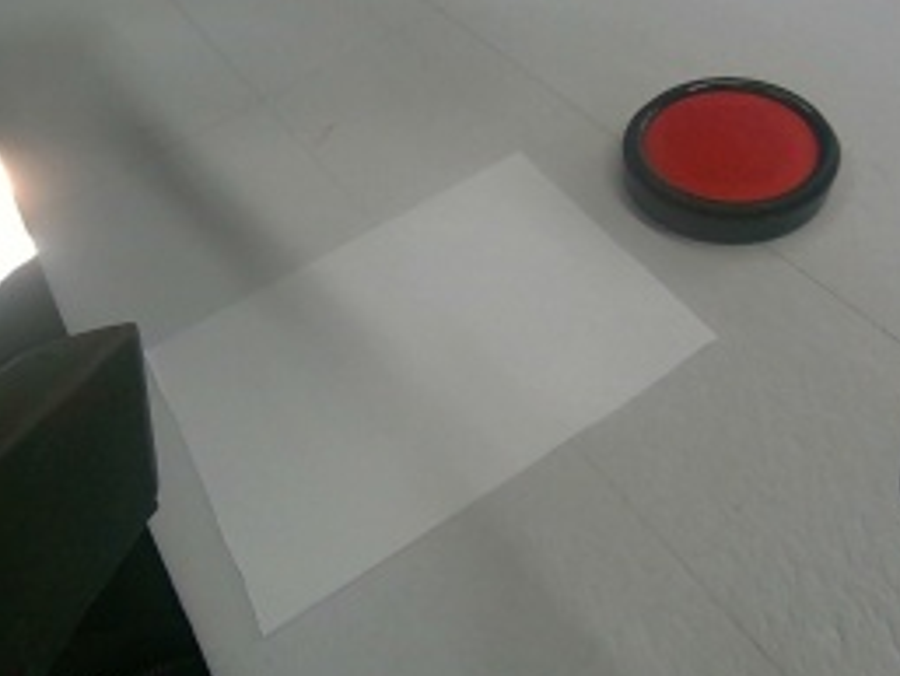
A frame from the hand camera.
In this image, the depth of the paper located at (372, 390) is roughly 22.9 centimetres.
A ruler laid along the paper located at (372, 390) would read about 14.4 centimetres.
